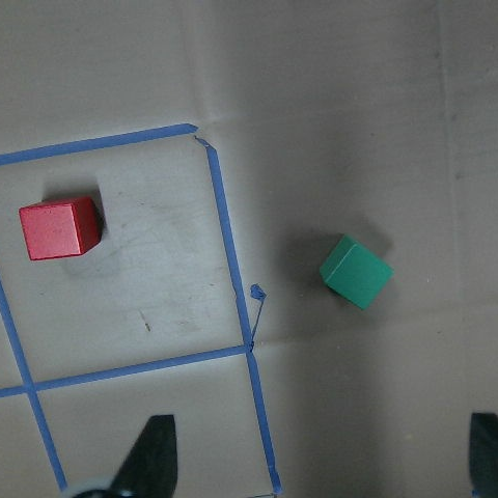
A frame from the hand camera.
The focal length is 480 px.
Width-wise, the red block comes in at 7 centimetres.
The red block has a depth from the camera of 43 centimetres.
